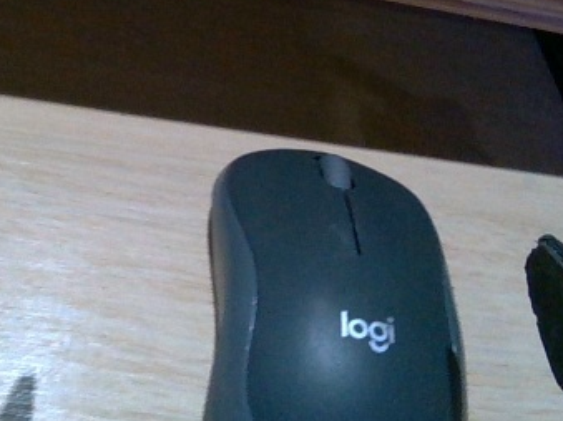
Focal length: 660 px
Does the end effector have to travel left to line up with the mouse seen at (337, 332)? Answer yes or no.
No.
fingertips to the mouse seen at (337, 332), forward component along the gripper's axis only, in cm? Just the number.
1.5
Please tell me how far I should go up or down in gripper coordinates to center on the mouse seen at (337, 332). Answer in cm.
down by 3.2
